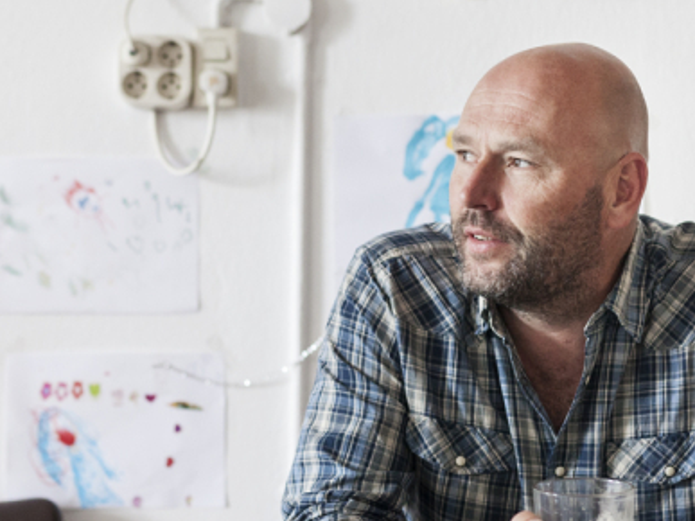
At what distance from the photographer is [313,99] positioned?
2037 millimetres

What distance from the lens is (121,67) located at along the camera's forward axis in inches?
78.9

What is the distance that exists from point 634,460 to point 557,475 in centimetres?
9

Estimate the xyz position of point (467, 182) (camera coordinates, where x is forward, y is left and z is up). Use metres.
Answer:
(1.47, -0.15, 0.10)

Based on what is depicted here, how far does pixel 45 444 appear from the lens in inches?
78.4

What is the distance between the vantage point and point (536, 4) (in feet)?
6.73

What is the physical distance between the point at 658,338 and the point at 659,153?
26.3 inches

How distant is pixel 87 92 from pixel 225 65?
0.81 ft

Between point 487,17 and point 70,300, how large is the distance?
0.86 meters

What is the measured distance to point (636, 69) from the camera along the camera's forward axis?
2.05 m

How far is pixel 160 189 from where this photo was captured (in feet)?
6.61

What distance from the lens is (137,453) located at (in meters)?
1.99

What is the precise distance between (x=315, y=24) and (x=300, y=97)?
5.2 inches

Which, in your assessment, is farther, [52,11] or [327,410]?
[52,11]

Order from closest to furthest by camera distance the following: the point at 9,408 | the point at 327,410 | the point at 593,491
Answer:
the point at 593,491 → the point at 327,410 → the point at 9,408

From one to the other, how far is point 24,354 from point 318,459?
847 mm

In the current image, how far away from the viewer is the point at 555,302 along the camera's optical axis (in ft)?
4.88

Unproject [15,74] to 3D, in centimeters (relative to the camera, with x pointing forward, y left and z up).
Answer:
(203, 57, 32)

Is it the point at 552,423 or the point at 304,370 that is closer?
the point at 552,423

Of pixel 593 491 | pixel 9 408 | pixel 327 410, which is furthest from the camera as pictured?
pixel 9 408

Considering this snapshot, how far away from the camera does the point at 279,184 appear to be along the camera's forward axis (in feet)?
6.68

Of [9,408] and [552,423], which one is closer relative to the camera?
[552,423]

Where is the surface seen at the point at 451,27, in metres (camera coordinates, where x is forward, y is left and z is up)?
(2.05, -0.18, 0.40)
